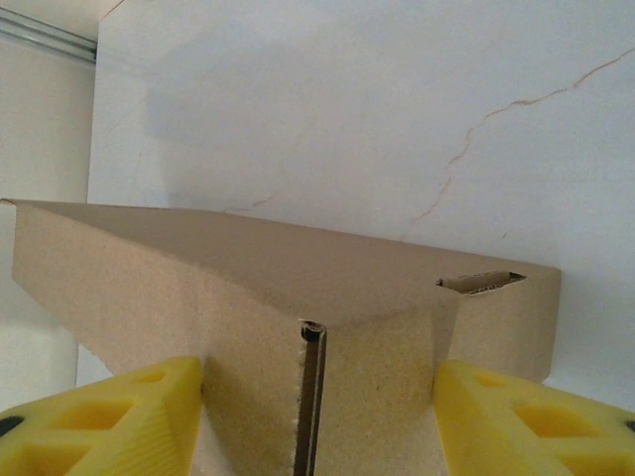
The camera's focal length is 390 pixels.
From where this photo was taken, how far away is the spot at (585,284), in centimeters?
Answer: Somewhere near 17.0 cm.
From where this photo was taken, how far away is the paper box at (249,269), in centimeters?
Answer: Somewhere near 10.7 cm.
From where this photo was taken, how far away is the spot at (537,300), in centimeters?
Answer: Somewhere near 15.3 cm.
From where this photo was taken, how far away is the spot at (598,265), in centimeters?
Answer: Somewhere near 16.7 cm.
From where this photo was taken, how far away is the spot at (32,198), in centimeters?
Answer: Somewhere near 65.4 cm.
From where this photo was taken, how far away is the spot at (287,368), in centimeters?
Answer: Somewhere near 7.4 cm.
